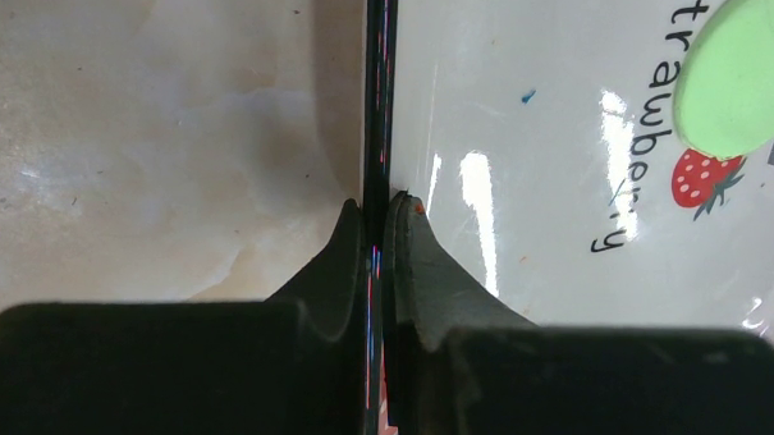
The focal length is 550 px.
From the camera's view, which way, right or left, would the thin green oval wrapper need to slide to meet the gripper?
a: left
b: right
a
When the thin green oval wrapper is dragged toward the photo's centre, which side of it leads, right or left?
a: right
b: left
b
